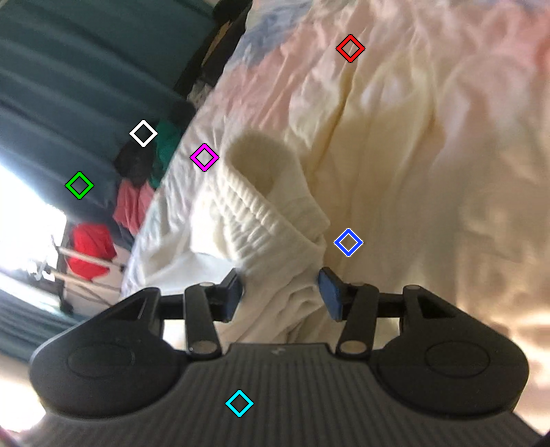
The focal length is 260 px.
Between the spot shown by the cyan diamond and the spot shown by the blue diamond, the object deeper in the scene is the spot shown by the blue diamond.
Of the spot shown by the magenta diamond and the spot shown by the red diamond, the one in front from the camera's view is the spot shown by the red diamond.
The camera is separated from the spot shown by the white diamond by 1171 mm.
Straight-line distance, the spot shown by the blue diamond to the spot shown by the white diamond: 1325 mm.
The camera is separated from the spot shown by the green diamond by 1104 mm.
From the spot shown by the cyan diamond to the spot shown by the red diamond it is 349 mm.
